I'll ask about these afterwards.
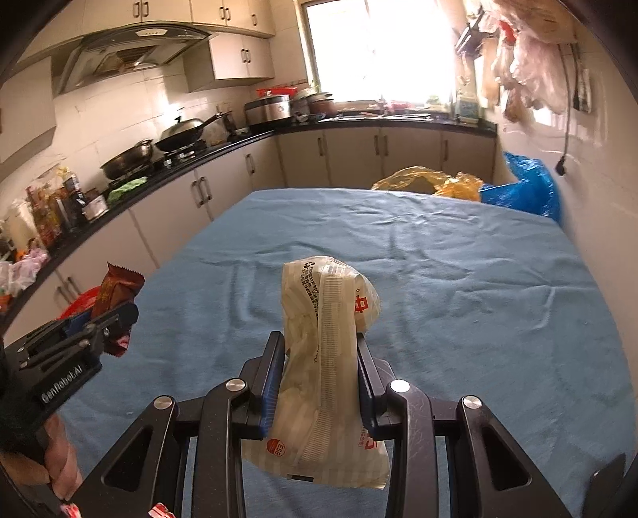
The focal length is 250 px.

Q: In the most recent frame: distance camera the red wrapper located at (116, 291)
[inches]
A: 5.7 inches
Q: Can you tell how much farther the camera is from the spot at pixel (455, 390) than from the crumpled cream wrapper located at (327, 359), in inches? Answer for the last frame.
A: 2.3 inches
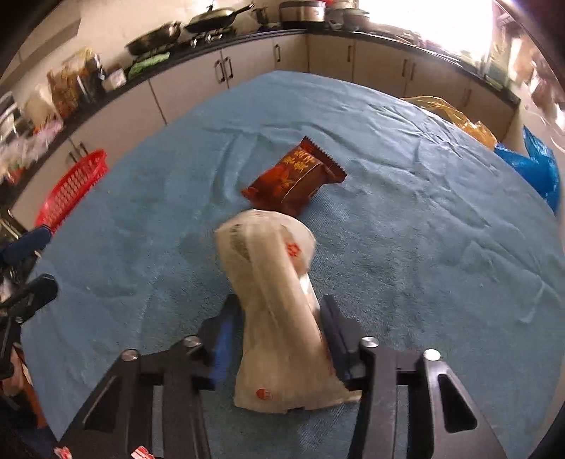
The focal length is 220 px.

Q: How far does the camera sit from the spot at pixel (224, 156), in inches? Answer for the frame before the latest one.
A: 45.5 inches
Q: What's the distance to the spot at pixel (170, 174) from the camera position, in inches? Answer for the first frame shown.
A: 34.7 inches
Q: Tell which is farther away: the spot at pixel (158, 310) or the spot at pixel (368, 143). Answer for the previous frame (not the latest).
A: The spot at pixel (368, 143)
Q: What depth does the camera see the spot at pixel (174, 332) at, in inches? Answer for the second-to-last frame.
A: 9.5 inches
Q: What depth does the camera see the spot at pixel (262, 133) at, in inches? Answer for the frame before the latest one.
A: 55.0 inches
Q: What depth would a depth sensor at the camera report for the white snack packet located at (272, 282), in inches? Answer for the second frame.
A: 4.0 inches
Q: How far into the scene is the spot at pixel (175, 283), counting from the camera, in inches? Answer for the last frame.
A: 5.6 inches
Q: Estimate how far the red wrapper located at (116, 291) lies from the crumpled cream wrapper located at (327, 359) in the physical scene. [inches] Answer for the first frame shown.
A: 6.7 inches
